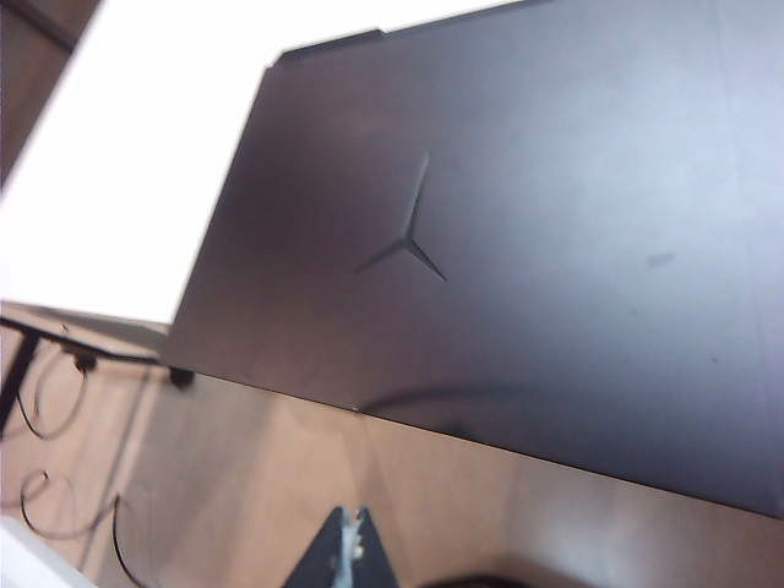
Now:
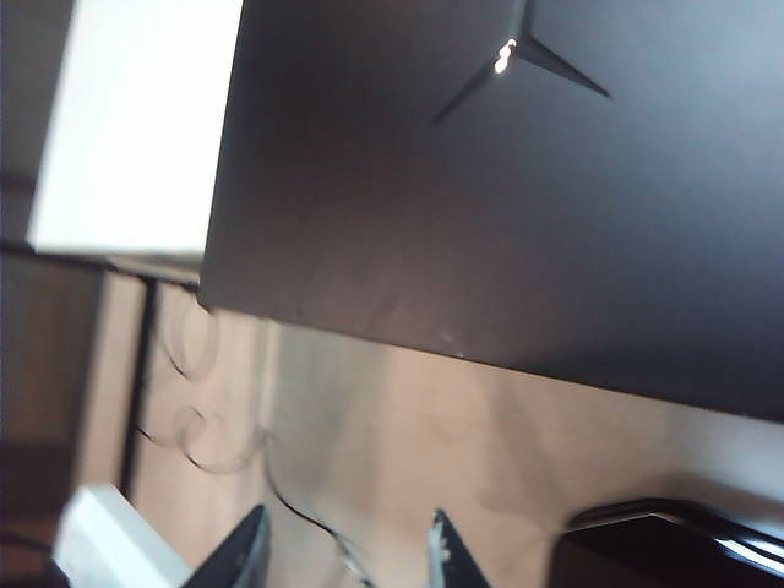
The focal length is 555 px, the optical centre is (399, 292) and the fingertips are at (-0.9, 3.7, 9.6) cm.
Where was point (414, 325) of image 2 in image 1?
[327, 389]
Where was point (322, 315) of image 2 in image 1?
[262, 378]
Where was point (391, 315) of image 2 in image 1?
[312, 381]
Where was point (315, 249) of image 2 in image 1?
[266, 334]
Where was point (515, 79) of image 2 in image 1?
[402, 259]
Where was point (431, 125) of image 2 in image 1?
[353, 273]
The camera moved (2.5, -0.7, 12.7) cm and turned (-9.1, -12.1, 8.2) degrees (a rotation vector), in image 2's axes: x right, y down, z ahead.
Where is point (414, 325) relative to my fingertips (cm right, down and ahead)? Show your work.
Same point in image 1: (327, 389)
Lens distortion: small
Corrected for the turn = (327, 389) rotated by (9.1, 12.1, -8.2) degrees = (453, 300)
Parallax in x = 453 - 414 = 39 px
Pixels from centre = 453 - 399 = 54 px
Depth = (focal length * move right - pixels from centre * move ahead) / parallax = (555 * 2.5 - 54 * 12.7) / 39 = (1387.5 - 685.8) / 39 = 701.7 / 39 = 18.0 cm
Right of the camera = (x - centre x) * depth / focal length = (414 - 399) * 18.0 / 555 = 0.5 cm
Down from the camera = (y - centre y) * depth / focal length = (325 - 292) * 18.0 / 555 = 1.1 cm
Offset = (right, down, depth) - fingertips = (0.5, 1.1, 18.0) - (-0.9, 3.7, 9.6) = (1.4, -2.6, 8.4) cm
Would the fingertips close on that exact spot? no
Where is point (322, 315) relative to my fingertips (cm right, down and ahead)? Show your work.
Same point in image 1: (262, 378)
Lens distortion: small
Corrected for the turn = (262, 378) rotated by (9.1, 12.1, -8.2) degrees = (390, 298)
Parallax in x = 390 - 322 = 68 px
Pixels from centre = 390 - 399 = -9 px
Depth = (focal length * move right - pixels from centre * move ahead) / parallax = (555 * 2.5 - (-9) * 12.7) / 68 = (1387.5 - (-114.3)) / 68 = 1501.8 / 68 = 22.1 cm
Right of the camera = (x - centre x) * depth / focal length = (322 - 399) * 22.1 / 555 = -3.1 cm
Down from the camera = (y - centre y) * depth / focal length = (315 - 292) * 22.1 / 555 = 0.9 cm
Offset = (right, down, depth) - fingertips = (-3.1, 0.9, 22.1) - (-0.9, 3.7, 9.6) = (-2.2, -2.8, 12.5) cm
Would the fingertips close on that exact spot? no
